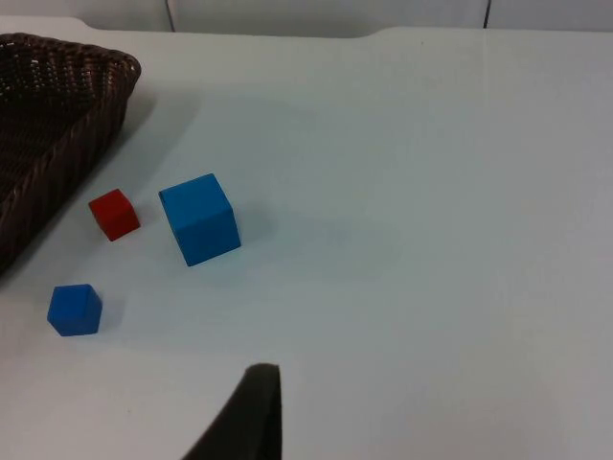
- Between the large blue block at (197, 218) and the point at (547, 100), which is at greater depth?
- the point at (547, 100)
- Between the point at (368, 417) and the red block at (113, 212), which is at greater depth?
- the red block at (113, 212)
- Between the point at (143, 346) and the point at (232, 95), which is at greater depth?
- the point at (232, 95)
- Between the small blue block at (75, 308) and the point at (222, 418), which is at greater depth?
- the small blue block at (75, 308)
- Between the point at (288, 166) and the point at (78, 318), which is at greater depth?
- the point at (288, 166)
